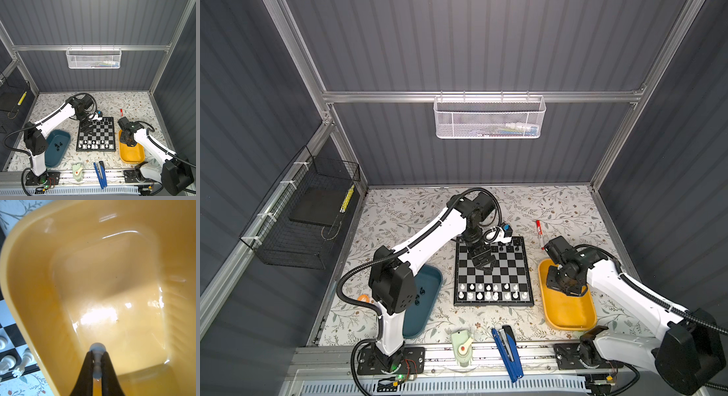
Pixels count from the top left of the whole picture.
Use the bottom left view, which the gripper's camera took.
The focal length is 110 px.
Would the yellow tray at (193, 301) remain out ahead of the end effector after it moves 6 cm forward?
no
How far apart sideways are the gripper tips and the yellow tray at (193, 301), and in what direction, in cm? Number only. Count right as positive.
+9.7
Do the fingers need to come up or go down in the wrist cam's view to aim at the yellow tray at (193, 301)?
up
How far is the fingertip position from the white pawn at (97, 347), in cm? Number only.
0.8
